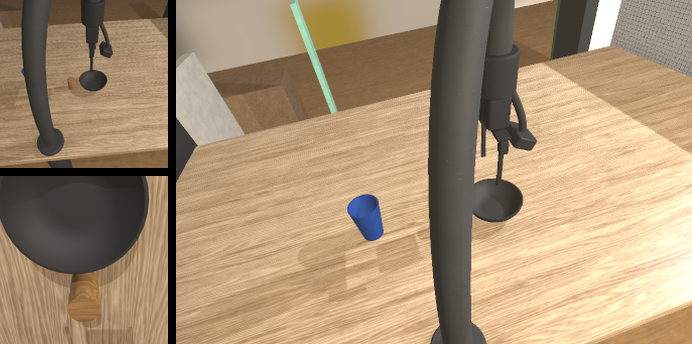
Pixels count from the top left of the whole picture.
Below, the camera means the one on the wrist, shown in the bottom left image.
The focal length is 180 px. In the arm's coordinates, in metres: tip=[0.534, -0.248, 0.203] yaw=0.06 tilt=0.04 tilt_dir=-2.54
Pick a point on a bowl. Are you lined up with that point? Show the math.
Bowl: pixel (73, 212)
Where the gripper would land: (82, 214)
Offset right in the image ≈ -0.010 m
Offset up in the image ≈ 0.003 m
Image right, in the arm's axes = (cos(yaw), sin(yaw)) = (cos(0.06), sin(0.06)) = (0.998, 0.060)
Image up, in the arm's axes = (-sin(yaw), cos(yaw)) = (-0.060, 0.998)
Move = offset right × image right + offset up × image up = -0.010 × (0.998, 0.060) + 0.003 × (-0.060, 0.998) = (-0.010, 0.002) m
Target = tip + move = (0.534, -0.248) + (-0.010, 0.002) = (0.524, -0.246) m
Length of the move = √((-0.010)² + 0.002²) = 0.010 m
Lined up (within 0.02 m)? 0.010 < 0.02, so yes
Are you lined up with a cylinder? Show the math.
Cylinder: pixel (84, 297)
Where the gripper would land: (82, 214)
Offset right in the image ≈ 0.004 m
Offset up in the image ≈ -0.069 m
Image right, in the arm's axes = (cos(yaw), sin(yaw)) = (cos(0.06), sin(0.06)) = (0.998, 0.060)
Image up, in the arm's axes = (-sin(yaw), cos(yaw)) = (-0.060, 0.998)
Move = offset right × image right + offset up × image up = 0.004 × (0.998, 0.060) + (-0.069) × (-0.060, 0.998) = (0.008, -0.069) m
Target = tip + move = (0.534, -0.248) + (0.008, -0.069) = (0.542, -0.317) m
Length of the move = √(0.008² + (-0.069)²) = 0.069 m
Lined up (within 0.02 m)? 0.069 ≥ 0.02, so no
